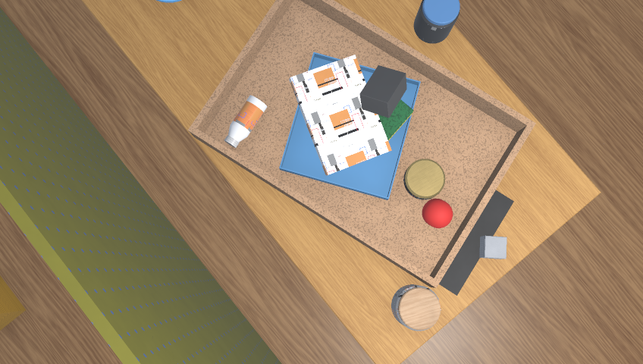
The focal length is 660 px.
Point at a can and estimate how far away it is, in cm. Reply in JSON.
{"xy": [424, 179], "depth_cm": 138.8}
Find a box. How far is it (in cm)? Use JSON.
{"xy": [383, 91], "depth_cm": 132.1}
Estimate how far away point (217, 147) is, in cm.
135.7
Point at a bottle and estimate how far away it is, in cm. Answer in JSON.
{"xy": [245, 120], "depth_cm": 139.3}
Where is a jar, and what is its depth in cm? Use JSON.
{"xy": [415, 307], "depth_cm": 128.2}
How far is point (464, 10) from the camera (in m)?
2.31
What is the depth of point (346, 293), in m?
1.39
